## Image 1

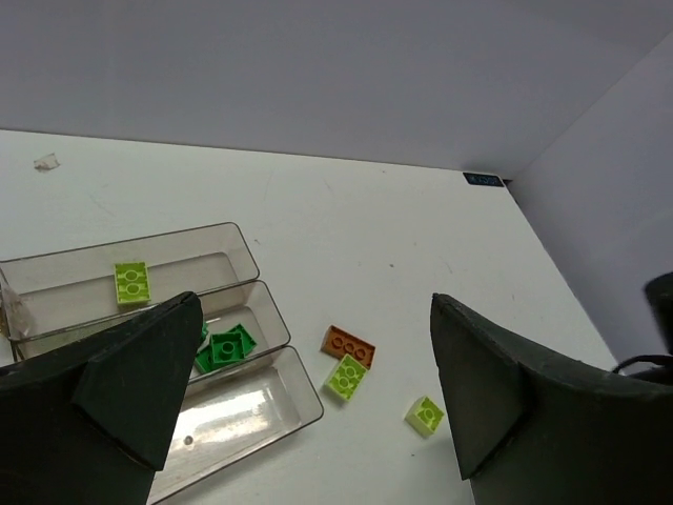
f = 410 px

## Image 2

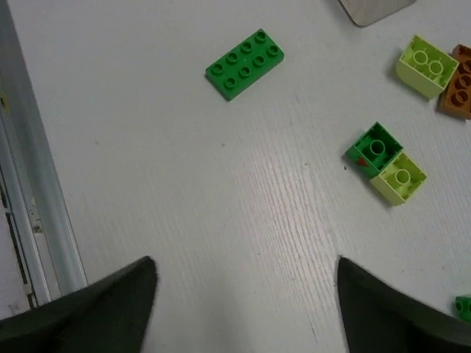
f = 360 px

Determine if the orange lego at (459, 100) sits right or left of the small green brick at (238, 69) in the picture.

right

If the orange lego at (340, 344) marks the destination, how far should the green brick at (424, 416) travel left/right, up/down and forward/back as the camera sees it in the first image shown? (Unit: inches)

left: 3.8 inches, up: 3.1 inches and forward: 0.9 inches

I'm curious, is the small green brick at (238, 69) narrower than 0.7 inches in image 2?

no

